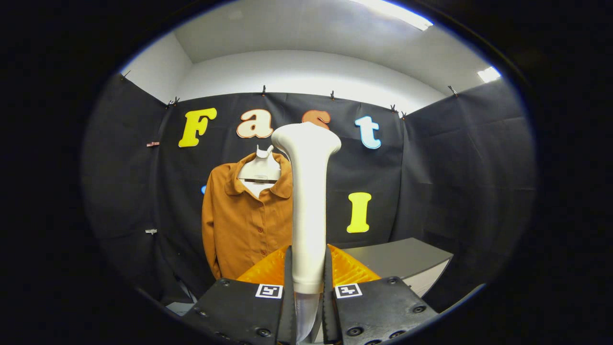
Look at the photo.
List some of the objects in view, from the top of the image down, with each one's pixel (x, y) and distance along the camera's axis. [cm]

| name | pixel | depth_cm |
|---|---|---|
| yellow letter | [198, 120] | 81.6 |
| yellow letter | [257, 122] | 90.5 |
| blue white letter | [367, 127] | 102.3 |
| black curtain | [183, 172] | 77.3 |
| white clothes hanger | [260, 174] | 50.3 |
| yellow letter | [359, 201] | 98.7 |
| brown shirt | [240, 228] | 45.9 |

